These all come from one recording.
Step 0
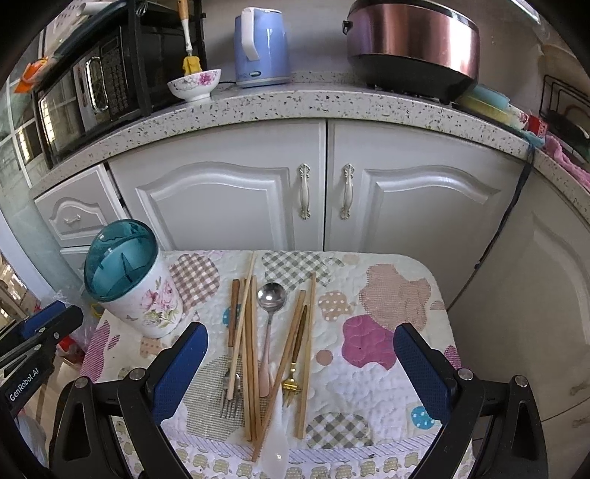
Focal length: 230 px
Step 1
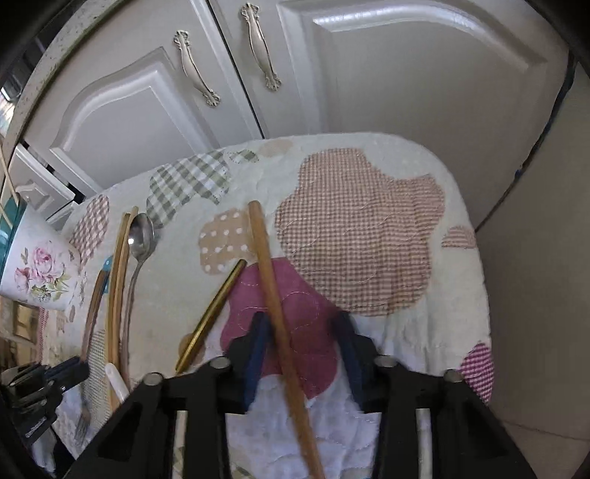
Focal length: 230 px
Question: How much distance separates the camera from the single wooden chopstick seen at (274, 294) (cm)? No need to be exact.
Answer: 13 centimeters

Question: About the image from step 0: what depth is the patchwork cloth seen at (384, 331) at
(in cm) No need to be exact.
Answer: 27 centimeters

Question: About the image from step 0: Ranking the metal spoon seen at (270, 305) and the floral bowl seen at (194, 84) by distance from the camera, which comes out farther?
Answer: The floral bowl

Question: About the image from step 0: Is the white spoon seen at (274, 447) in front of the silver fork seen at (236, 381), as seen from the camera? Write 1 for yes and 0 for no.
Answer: 1

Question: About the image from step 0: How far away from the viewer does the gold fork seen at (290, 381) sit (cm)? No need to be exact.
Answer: 23 centimeters

